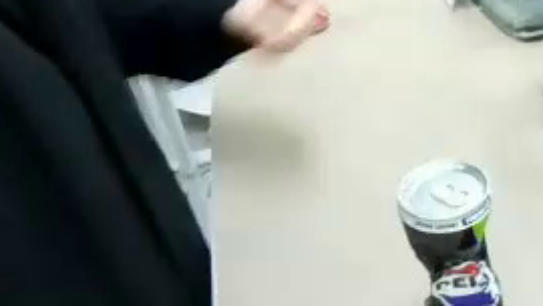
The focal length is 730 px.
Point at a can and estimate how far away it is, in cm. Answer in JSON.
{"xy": [443, 196], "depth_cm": 41.2}
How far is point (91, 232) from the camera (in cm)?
44.3
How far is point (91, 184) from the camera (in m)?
0.437
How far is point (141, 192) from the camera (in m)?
0.504
